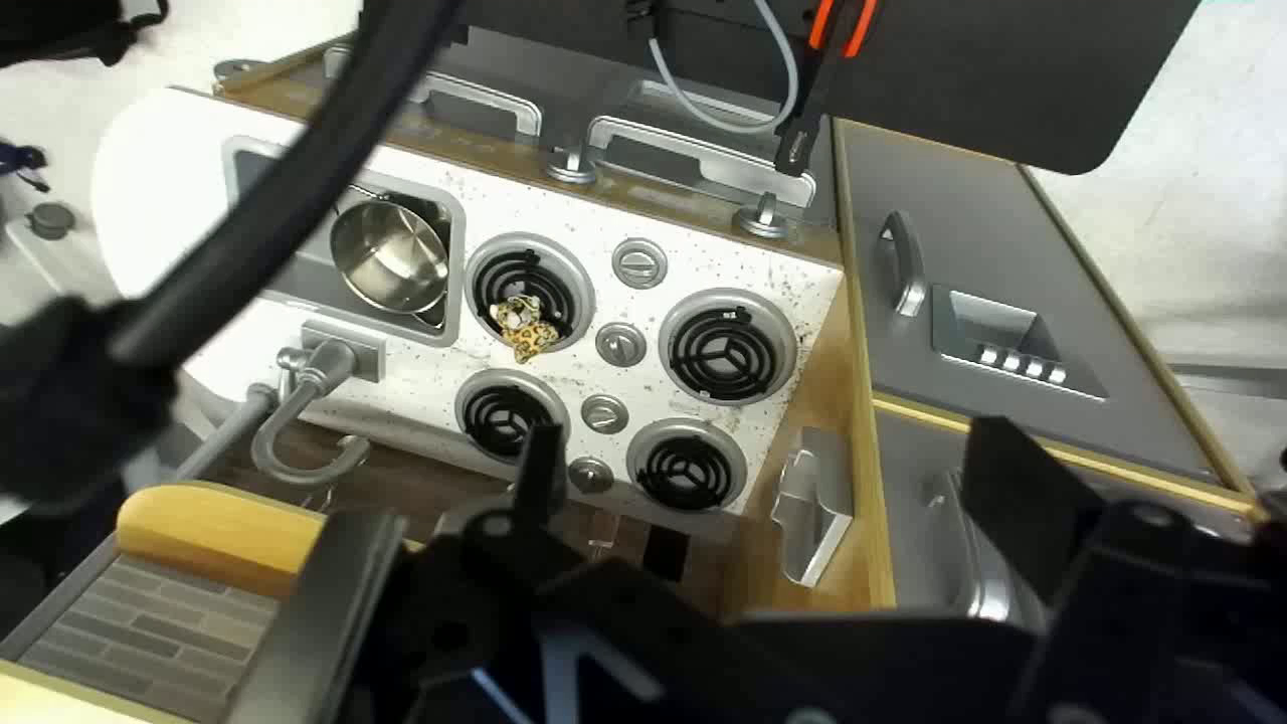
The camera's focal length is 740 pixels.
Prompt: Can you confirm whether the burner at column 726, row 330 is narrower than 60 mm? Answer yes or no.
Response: No

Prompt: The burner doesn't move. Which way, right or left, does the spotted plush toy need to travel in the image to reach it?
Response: Right

